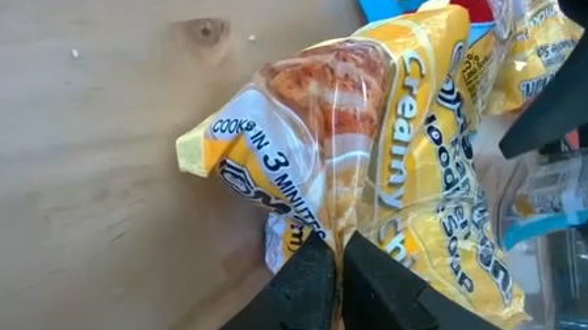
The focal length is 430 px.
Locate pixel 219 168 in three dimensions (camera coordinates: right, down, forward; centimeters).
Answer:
(-1.8, 0.1, 10.4)

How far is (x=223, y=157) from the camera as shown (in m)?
0.101

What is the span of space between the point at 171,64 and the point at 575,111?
15.7 cm

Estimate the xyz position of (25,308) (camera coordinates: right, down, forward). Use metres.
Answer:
(-0.053, 0.028, 0.083)

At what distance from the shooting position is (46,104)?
88 mm

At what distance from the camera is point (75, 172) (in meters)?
0.091

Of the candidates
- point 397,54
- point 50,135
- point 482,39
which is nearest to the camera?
point 50,135

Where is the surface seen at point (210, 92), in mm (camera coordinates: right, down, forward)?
(-24, -21, 121)

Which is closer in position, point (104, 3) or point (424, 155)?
point (104, 3)

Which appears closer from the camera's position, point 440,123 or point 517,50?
point 440,123

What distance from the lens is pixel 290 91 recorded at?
100mm

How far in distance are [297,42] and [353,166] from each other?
0.070 meters

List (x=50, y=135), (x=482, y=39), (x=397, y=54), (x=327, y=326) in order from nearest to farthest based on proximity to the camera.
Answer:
1. (x=327, y=326)
2. (x=50, y=135)
3. (x=397, y=54)
4. (x=482, y=39)

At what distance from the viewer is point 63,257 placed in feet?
0.291

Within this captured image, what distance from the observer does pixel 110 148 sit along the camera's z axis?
0.321 feet

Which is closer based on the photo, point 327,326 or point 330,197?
point 327,326

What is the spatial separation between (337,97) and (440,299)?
0.052m

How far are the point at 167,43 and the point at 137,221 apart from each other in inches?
1.82

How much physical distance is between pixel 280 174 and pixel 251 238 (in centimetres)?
4.1

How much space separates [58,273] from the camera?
0.288 ft

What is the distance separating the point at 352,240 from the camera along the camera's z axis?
0.097 meters

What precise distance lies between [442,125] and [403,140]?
2.3 cm

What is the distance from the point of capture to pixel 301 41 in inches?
6.06
